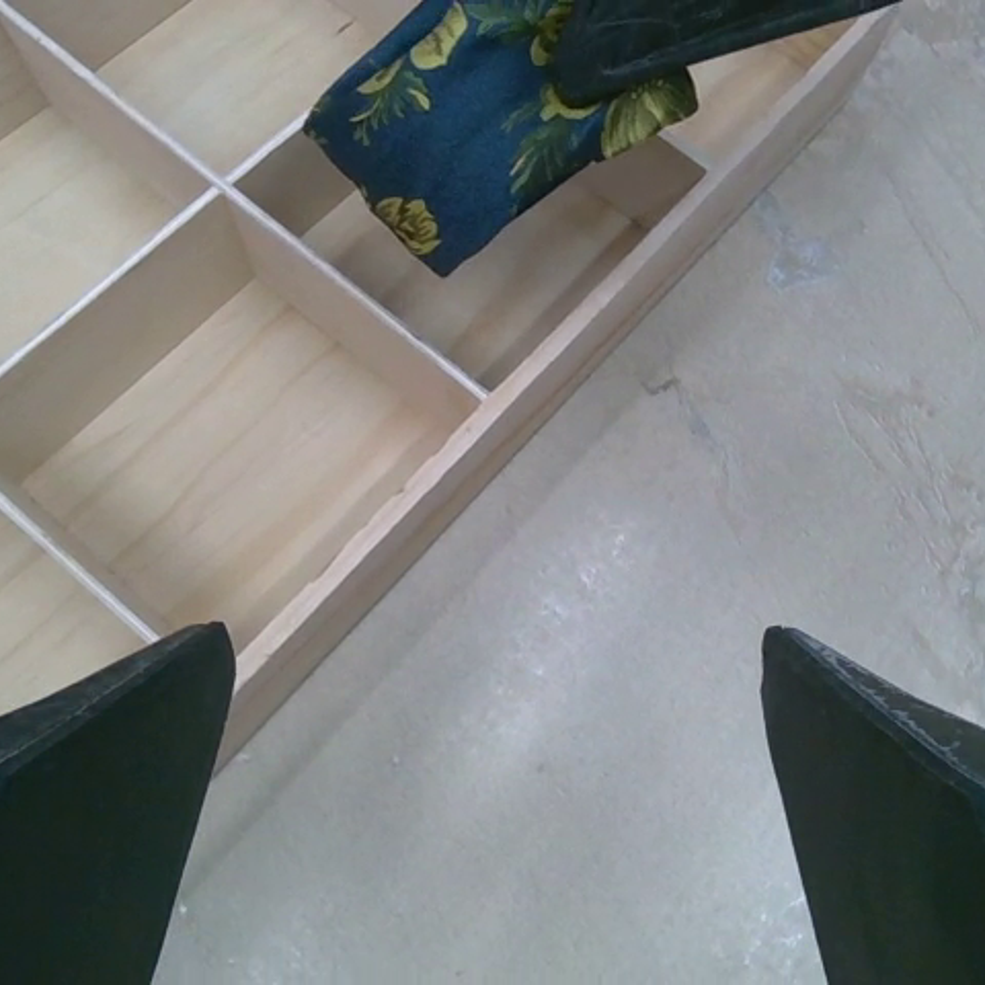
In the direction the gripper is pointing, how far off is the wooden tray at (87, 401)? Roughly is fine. Roughly 13 cm
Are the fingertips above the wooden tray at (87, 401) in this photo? No
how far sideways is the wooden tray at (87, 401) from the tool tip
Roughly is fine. 14 cm to the left
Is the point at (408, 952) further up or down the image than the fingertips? Down
